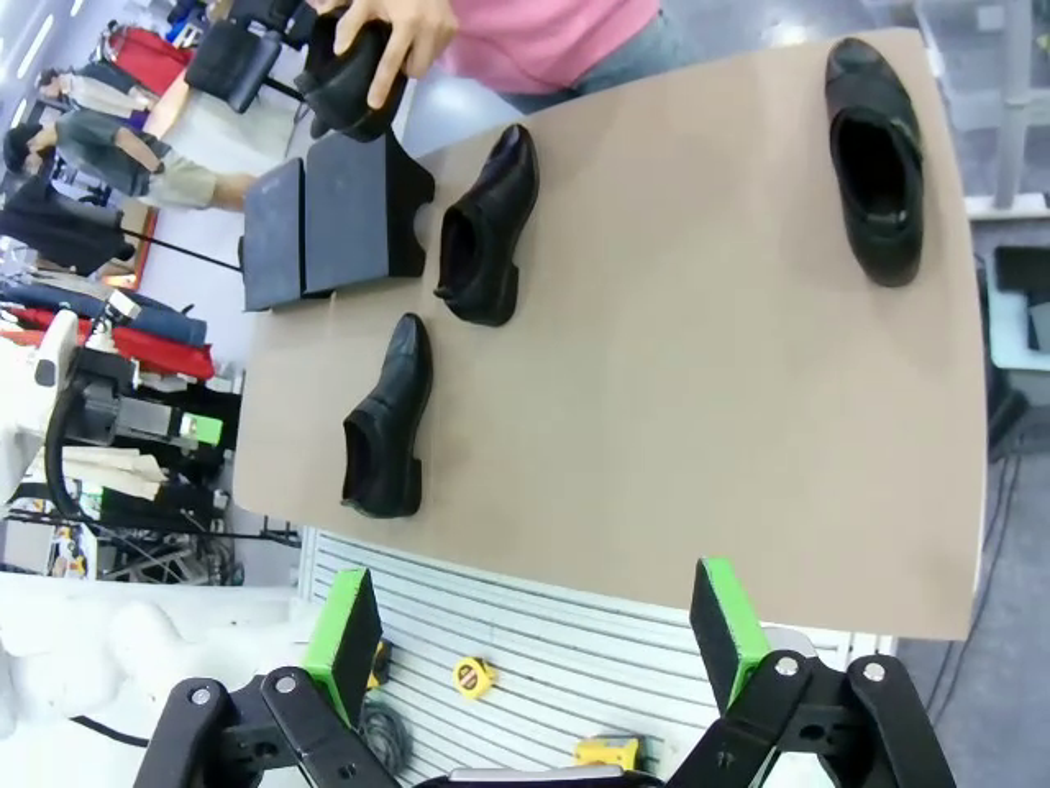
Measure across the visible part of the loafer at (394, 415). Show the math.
Actual size ≈ 8.9 cm
Edges: (352, 412), (421, 418)
Apparent size = √((421 − 352)² + (418 − 412)²) = 69 px
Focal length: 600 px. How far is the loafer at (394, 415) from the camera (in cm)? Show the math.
Distance from the camera = focal length × actual size / apparent size = 600 × 8.9 / 69 = 77.4 cm
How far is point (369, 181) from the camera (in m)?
0.79
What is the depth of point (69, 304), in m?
1.48
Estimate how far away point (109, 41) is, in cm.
304.0
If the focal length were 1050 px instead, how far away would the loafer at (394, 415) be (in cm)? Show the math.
Distance from the camera = focal length × actual size / apparent size = 1050 × 8.9 / 69 = 135.4 cm
